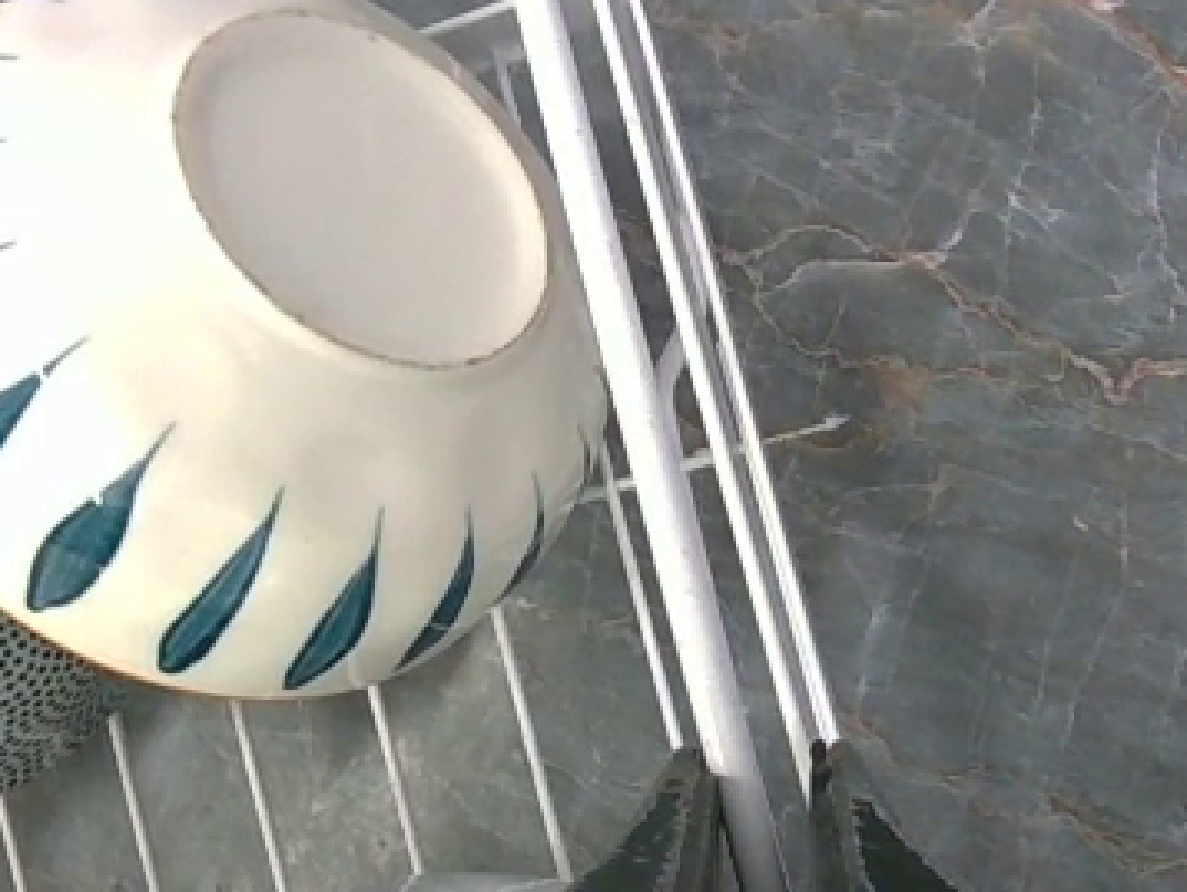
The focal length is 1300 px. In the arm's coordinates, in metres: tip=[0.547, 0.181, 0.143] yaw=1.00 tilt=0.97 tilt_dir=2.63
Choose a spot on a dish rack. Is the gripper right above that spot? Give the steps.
Dish rack: at (140, 824)
Spot straight below the gripper: (769, 783)
Error right in the picture: about -0.154 m
Error up in the picture: about -0.015 m
Picture right, in the arm's axes = (cos(yaw), sin(yaw)) = (cos(1.00), sin(1.00)) = (0.540, 0.841)
Picture up, in the arm's axes = (-sin(yaw), cos(yaw)) = (-0.841, 0.540)
Move = error right * picture right + error up * picture up = -0.154 * (0.540, 0.841) + (-0.015) * (-0.841, 0.540) = (-0.071, -0.138) m
Target = tip + move = (0.547, 0.181) + (-0.071, -0.138) = (0.476, 0.043) m
Distance to move = sqrt((-0.071)^2 + (-0.138)^2) = 0.155 m
Lined up (within 0.02 m)? 0.155 >= 0.02, so no
